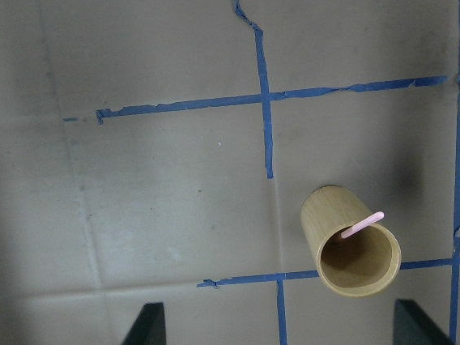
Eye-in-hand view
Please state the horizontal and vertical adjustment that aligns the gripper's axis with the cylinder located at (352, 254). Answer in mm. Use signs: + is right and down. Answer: [109, 64]
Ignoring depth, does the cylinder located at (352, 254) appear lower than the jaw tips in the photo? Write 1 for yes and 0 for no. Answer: 0
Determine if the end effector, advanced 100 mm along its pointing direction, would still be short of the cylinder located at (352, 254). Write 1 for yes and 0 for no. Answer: 1
